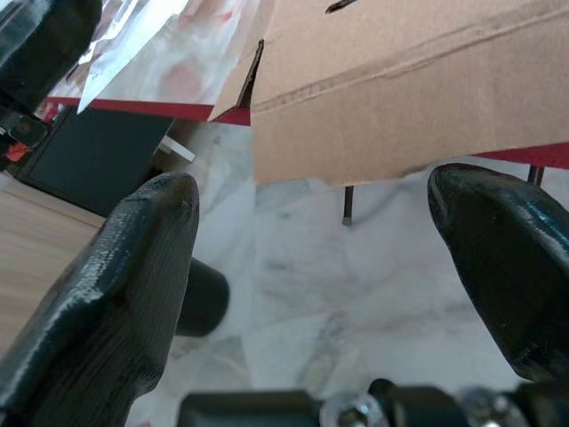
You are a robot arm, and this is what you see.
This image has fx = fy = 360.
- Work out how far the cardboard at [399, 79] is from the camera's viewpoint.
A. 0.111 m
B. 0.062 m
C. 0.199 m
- A.
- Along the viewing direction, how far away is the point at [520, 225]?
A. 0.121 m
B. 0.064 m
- B.
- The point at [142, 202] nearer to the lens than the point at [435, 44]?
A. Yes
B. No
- A.
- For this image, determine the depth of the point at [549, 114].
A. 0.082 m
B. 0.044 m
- A.
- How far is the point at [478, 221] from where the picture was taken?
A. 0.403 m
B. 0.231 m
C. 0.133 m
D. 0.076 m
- D.
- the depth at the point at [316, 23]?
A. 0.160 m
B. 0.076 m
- A.
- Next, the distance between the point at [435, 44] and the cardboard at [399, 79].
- 0.013 m
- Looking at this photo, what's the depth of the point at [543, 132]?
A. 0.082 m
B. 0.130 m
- A.
